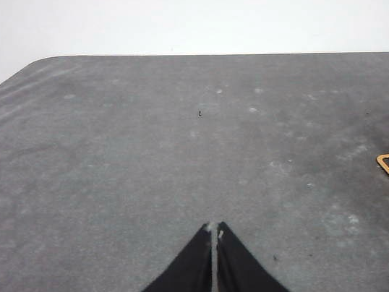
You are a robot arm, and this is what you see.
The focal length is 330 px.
Guess how far the spot at pixel [32, 123] is from the lens.
1) 47.7 centimetres
2) 25.5 centimetres
1) 47.7 centimetres

I want to know how far the spot at pixel [47, 191] is from the camera.
1) 20.7 centimetres
2) 34.2 centimetres
3) 12.5 centimetres
4) 56.7 centimetres
2) 34.2 centimetres

What's the camera depth reading for the spot at pixel [11, 90]?
1) 89.8 centimetres
2) 59.3 centimetres
2) 59.3 centimetres

Camera-wise, the spot at pixel [43, 233] or the spot at pixel [359, 66], which is closer?
1) the spot at pixel [43, 233]
2) the spot at pixel [359, 66]
1) the spot at pixel [43, 233]

Work out how far the spot at pixel [235, 211] is from the camera's viewpoint.
1) 30.0 centimetres
2) 17.6 centimetres
1) 30.0 centimetres

